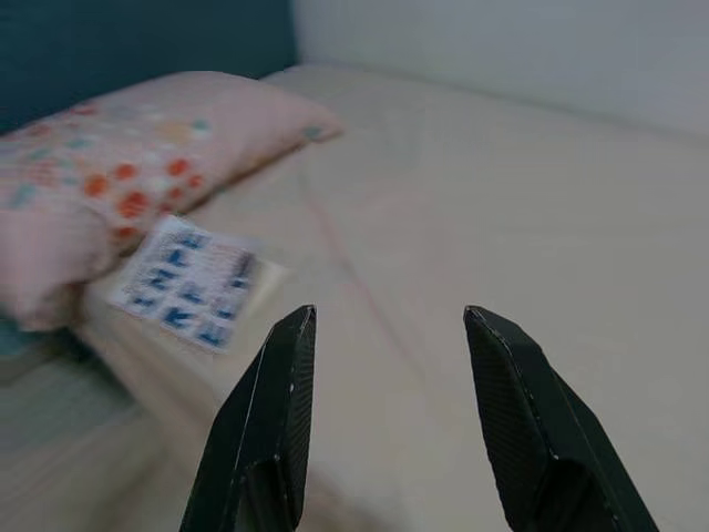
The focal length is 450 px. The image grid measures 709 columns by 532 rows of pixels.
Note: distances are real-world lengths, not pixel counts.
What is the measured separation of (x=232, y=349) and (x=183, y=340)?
6.8 cm

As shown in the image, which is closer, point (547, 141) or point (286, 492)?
point (286, 492)

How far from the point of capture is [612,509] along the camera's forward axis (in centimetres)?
6.2

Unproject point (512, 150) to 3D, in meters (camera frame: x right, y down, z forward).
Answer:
(0.290, -0.200, 0.819)

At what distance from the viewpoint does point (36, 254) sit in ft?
1.886

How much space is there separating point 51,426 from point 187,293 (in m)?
0.638

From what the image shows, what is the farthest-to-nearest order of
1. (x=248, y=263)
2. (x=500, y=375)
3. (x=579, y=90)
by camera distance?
(x=579, y=90)
(x=248, y=263)
(x=500, y=375)

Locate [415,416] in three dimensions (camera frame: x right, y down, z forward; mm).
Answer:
(62, 151, 440)

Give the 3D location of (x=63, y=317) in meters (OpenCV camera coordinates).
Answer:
(-0.411, 0.081, 0.643)

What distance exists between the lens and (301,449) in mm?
86

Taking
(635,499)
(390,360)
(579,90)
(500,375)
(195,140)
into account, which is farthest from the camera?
(579,90)

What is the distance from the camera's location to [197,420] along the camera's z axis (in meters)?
0.537

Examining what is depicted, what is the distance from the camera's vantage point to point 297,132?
86.1cm

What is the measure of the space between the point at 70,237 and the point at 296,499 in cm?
64.2

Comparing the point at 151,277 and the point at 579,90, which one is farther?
the point at 579,90

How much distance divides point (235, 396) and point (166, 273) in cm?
57.3

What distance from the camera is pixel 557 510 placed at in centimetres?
7.1

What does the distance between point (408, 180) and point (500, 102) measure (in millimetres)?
357

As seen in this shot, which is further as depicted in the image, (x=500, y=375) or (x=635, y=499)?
(x=500, y=375)

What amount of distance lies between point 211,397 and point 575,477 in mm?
480

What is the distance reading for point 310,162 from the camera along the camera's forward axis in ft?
2.734

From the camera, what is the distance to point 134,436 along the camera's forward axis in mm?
924

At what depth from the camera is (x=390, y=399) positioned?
1.496 ft
